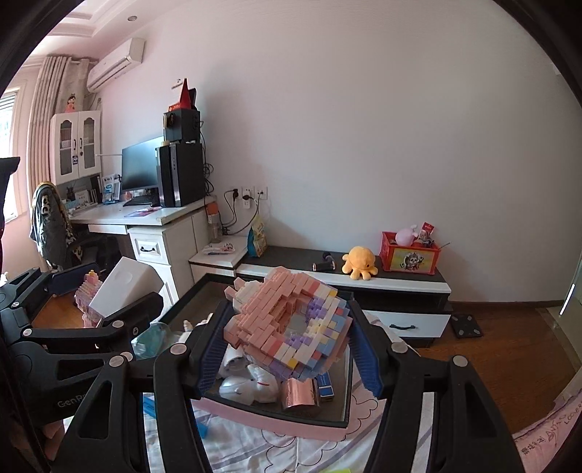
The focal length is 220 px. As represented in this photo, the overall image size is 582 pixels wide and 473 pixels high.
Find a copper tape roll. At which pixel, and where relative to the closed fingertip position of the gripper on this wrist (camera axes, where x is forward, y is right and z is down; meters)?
(300,395), offset (0.076, 0.014, 0.121)

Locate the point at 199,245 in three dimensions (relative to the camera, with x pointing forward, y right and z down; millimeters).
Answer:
(1328, -540, -25)

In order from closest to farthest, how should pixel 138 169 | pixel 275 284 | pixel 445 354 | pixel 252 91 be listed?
1. pixel 275 284
2. pixel 445 354
3. pixel 252 91
4. pixel 138 169

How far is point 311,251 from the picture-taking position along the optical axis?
4.621 ft

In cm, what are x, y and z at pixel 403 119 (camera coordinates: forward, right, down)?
(103.2, 69.0, -76.7)

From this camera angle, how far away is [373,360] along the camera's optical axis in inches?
2.73

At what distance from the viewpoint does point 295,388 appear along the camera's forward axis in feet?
0.710

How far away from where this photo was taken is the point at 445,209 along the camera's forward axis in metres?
1.156

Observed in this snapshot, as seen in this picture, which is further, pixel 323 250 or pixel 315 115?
pixel 323 250

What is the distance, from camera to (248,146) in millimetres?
1289

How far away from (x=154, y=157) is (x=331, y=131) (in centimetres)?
119.4

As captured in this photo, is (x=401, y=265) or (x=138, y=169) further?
(x=138, y=169)

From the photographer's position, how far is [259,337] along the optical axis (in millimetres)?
89

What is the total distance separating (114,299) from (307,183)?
1.289 metres

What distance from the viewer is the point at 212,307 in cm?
40.5

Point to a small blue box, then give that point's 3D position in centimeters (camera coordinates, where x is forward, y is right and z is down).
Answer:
[325,388], at (23.7, 4.8, 17.1)

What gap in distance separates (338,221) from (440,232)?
70.4cm

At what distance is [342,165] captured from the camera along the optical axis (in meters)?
1.221

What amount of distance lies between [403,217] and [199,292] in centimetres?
126.1
